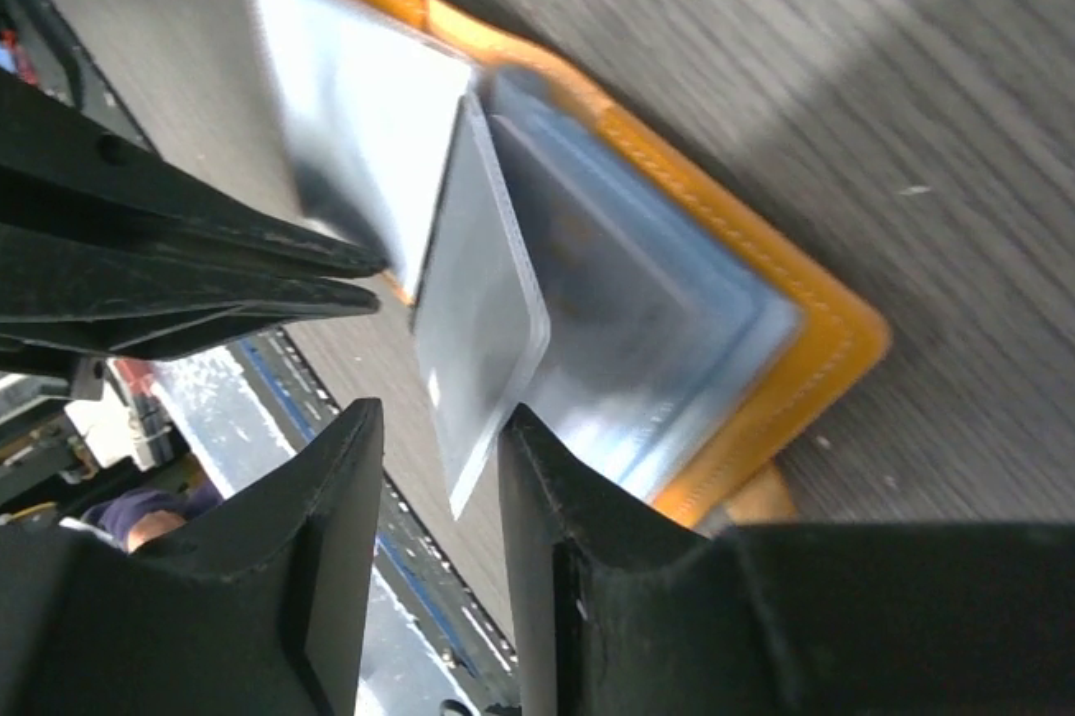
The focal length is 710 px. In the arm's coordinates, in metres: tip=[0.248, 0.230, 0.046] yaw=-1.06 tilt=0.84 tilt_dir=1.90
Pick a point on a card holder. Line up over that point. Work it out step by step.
Card holder: at (835, 344)
Where the gripper would land: (476, 388)
Error right in the image ≈ 0.056 m
Error up in the image ≈ 0.039 m
Image right, in the arm's axes = (cos(yaw), sin(yaw)) = (cos(-1.06), sin(-1.06)) = (0.489, -0.872)
Image up, in the arm's axes = (-sin(yaw), cos(yaw)) = (0.872, 0.489)
Move = error right × image right + error up × image up = 0.056 × (0.489, -0.872) + 0.039 × (0.872, 0.489) = (0.061, -0.030) m
Target = tip + move = (0.248, 0.230) + (0.061, -0.030) = (0.309, 0.200) m
Length of the move = √(0.061² + (-0.030)²) = 0.068 m
Lined up to begin with (within 0.02 m)? 0.068 ≥ 0.02, so no
